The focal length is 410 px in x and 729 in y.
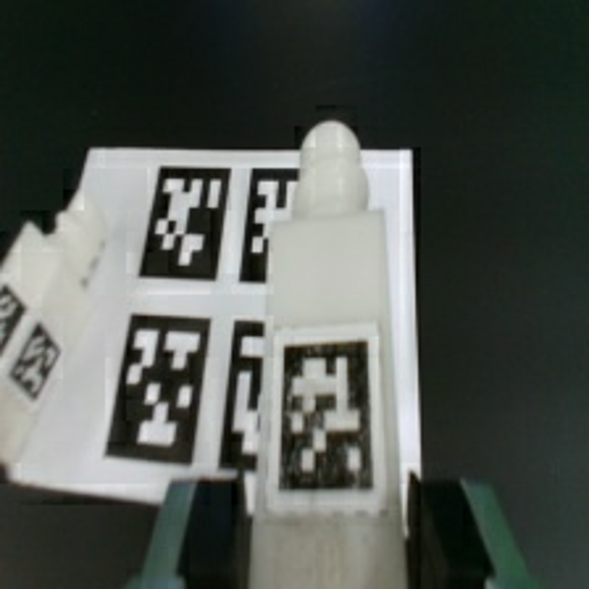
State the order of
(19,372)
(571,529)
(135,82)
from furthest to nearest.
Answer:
1. (135,82)
2. (19,372)
3. (571,529)

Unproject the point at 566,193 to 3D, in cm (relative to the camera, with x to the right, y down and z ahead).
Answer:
(15.0, -3.0, 23.4)

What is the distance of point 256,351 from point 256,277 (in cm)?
2.7

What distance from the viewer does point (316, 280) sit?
3.75 inches

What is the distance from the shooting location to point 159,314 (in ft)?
0.787

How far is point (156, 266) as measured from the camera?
0.820 feet

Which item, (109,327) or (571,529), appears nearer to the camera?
(571,529)

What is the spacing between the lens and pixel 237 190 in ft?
0.853

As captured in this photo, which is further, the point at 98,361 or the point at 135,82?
the point at 135,82

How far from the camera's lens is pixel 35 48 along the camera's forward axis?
32.6cm

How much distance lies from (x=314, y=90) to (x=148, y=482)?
170 millimetres

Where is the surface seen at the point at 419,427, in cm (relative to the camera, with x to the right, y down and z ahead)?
(5.9, 3.8, 20.4)

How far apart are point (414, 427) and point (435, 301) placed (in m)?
0.043

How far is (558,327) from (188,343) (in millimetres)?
195

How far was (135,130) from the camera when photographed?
28.7 centimetres

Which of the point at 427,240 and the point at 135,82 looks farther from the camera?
the point at 135,82

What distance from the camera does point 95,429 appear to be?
22.1 centimetres

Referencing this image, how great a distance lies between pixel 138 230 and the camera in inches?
10.23

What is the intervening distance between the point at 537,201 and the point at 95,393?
252 millimetres

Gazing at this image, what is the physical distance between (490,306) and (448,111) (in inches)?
3.15

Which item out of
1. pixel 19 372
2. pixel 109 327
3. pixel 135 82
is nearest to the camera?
pixel 19 372

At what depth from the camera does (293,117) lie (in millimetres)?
274

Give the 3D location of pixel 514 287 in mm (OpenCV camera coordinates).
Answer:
(113, -1, 220)
